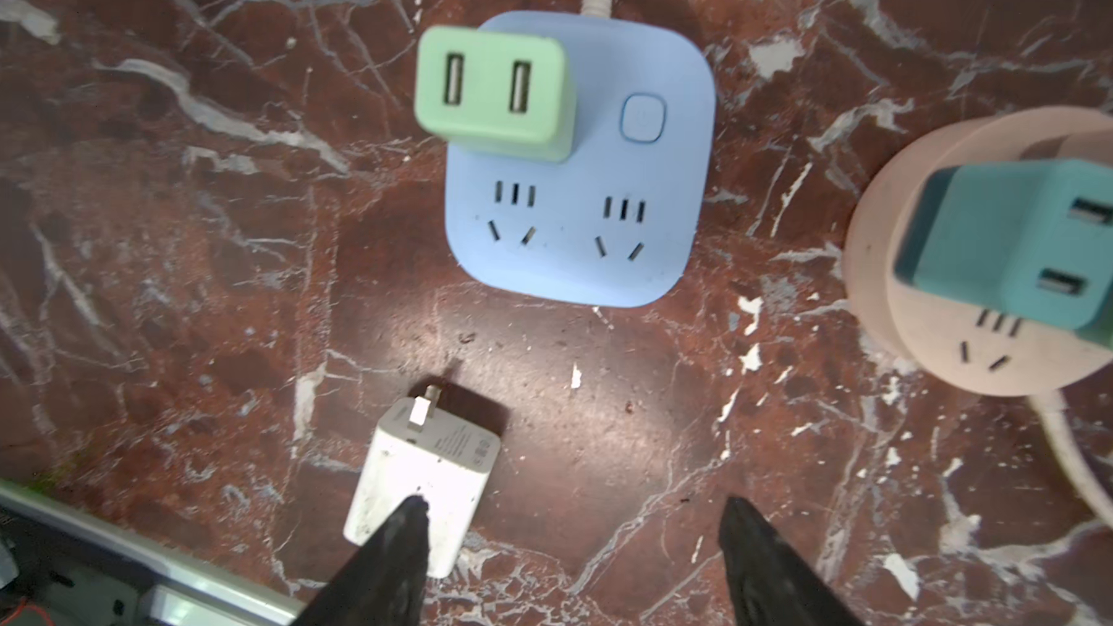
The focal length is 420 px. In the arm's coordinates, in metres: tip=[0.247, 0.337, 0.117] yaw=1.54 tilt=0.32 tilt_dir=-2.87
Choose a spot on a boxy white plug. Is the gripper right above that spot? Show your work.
Boxy white plug: pixel (431, 455)
Going straight down, the gripper lands at: (587, 350)
Offset right in the picture ≈ -0.066 m
Offset up in the picture ≈ -0.035 m
Picture right, in the arm's axes = (cos(yaw), sin(yaw)) = (cos(1.54), sin(1.54)) = (0.031, 1.000)
Picture up, in the arm's axes = (-sin(yaw), cos(yaw)) = (-1.000, 0.031)
Move = offset right * picture right + offset up * picture up = -0.066 * (0.031, 1.000) + (-0.035) * (-1.000, 0.031) = (0.033, -0.067) m
Goal = tip + move = (0.247, 0.337) + (0.033, -0.067) = (0.280, 0.270) m
Length of the move = sqrt(0.033^2 + (-0.067)^2) = 0.075 m
Lined up (within 0.02 m)? 0.075 >= 0.02, so no
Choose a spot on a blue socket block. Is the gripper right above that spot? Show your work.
Blue socket block: pixel (1019, 234)
Going straight down, the gripper lands at: (587, 350)
Offset right in the picture ≈ 0.120 m
Offset up in the picture ≈ 0.058 m
Picture right, in the arm's axes = (cos(yaw), sin(yaw)) = (cos(1.54), sin(1.54)) = (0.031, 1.000)
Picture up, in the arm's axes = (-sin(yaw), cos(yaw)) = (-1.000, 0.031)
Move = offset right * picture right + offset up * picture up = 0.120 * (0.031, 1.000) + 0.058 * (-1.000, 0.031) = (-0.054, 0.122) m
Goal = tip + move = (0.247, 0.337) + (-0.054, 0.122) = (0.193, 0.459) m
Length of the move = sqrt((-0.054)^2 + 0.122^2) = 0.133 m
Lined up (within 0.02 m)? 0.133 >= 0.02, so no
